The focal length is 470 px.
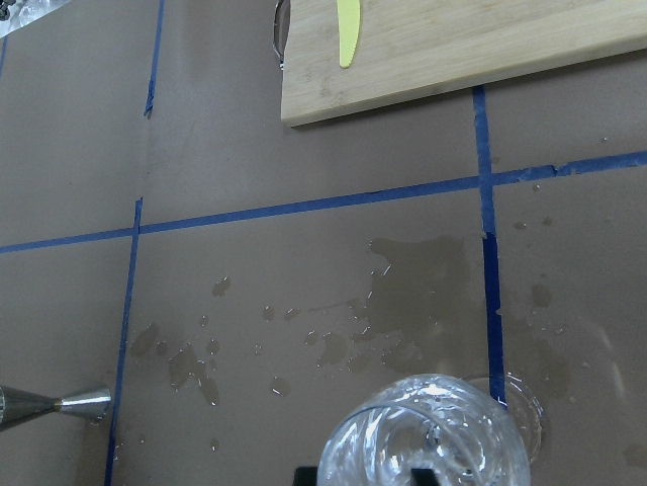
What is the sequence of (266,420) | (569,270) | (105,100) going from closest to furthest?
(569,270), (266,420), (105,100)

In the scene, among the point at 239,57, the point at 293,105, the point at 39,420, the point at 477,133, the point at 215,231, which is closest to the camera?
the point at 477,133

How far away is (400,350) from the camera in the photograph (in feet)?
1.229

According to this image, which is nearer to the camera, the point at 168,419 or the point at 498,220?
the point at 498,220

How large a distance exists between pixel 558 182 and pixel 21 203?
71.3 cm

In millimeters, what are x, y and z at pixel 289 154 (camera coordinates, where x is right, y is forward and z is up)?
(-35, 470, 88)

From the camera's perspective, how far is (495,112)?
377mm

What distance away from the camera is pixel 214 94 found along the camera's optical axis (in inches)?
21.27

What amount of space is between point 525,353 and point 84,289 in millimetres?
507

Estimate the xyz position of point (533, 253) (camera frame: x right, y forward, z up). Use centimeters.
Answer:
(15.3, 34.3, -0.9)

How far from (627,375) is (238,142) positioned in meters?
0.405

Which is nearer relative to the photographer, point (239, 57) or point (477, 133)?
point (477, 133)

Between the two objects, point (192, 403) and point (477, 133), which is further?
point (192, 403)

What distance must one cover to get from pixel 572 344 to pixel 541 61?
0.690 feet

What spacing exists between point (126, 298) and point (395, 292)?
12.88 inches

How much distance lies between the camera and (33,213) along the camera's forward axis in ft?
2.200

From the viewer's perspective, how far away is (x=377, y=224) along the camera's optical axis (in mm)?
407

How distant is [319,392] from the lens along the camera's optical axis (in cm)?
40.1

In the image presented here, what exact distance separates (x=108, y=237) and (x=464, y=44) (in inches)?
17.97

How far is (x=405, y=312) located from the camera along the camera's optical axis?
379 millimetres

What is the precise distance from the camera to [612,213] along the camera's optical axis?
324 millimetres

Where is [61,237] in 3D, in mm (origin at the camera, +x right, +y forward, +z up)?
(-354, 627, 5)

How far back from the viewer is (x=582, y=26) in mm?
342
